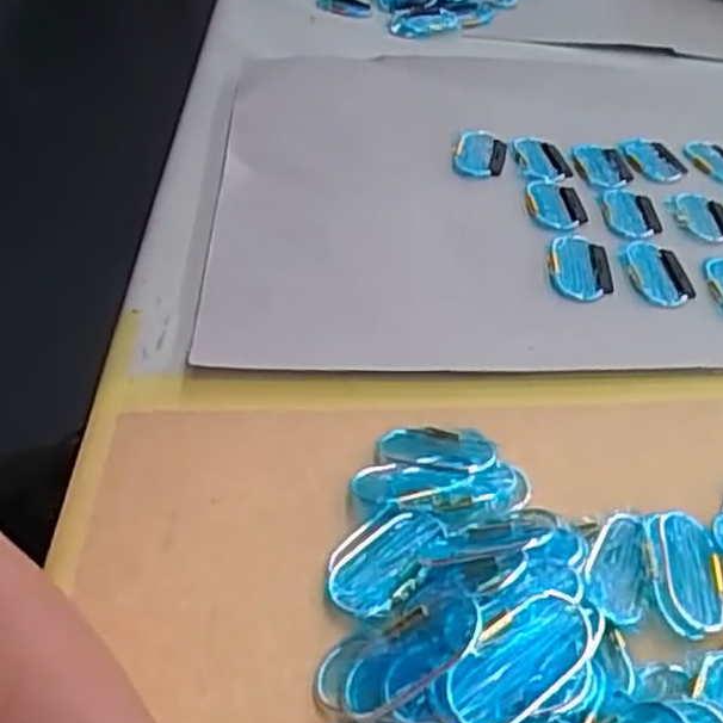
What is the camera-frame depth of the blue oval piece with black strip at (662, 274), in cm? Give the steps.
Edge pixels: (637, 241), (673, 308)
Real size across the line of sight ≈ 4.9 cm
Apparent size = √((673 − 637)² + (308 − 241)²) = 76 px
Focal length ≈ 850 px
Distance = focal length × real size / apparent size = 850 × 4.9 / 76 = 54.8 cm
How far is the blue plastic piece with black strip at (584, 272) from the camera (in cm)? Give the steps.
Edge pixels: (581, 237), (581, 302)
Real size across the line of sight ≈ 4.1 cm
Apparent size = 302 − 237 = 65 px
Distance = focal length × real size / apparent size = 850 × 4.1 / 65 = 53.6 cm
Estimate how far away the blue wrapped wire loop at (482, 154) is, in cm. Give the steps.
Edge pixels: (451, 154), (506, 154)
Real size across the line of sight ≈ 4.1 cm
Apparent size = 506 − 451 = 55 px
Distance = focal length × real size / apparent size = 850 × 4.1 / 55 = 63.4 cm
